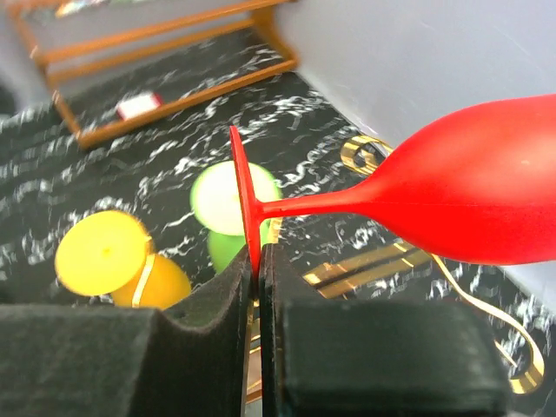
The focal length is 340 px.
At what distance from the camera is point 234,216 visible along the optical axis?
11.85 inches

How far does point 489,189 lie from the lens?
0.13m

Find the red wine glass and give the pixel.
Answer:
[469,204]

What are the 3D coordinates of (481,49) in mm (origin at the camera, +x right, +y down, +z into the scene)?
(298, -239, 496)

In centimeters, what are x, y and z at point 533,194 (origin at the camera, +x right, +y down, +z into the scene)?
(9.7, -0.7, 12.9)

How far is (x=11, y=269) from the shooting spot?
501 mm

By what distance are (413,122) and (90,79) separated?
637 millimetres

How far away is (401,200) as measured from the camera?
14.6cm

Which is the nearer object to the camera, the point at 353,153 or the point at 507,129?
the point at 507,129

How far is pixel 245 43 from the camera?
79.7 centimetres

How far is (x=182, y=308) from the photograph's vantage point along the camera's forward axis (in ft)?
0.26

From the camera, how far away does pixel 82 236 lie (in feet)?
0.96

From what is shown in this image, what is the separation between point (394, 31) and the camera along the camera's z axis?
0.58 metres

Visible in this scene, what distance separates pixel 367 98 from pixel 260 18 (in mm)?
331

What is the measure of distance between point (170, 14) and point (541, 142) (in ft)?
2.15

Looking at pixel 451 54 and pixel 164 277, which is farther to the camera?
pixel 451 54

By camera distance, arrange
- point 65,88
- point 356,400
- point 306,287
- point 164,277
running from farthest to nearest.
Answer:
point 65,88 > point 164,277 > point 306,287 > point 356,400

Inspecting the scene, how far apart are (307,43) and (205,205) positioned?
58.3 cm
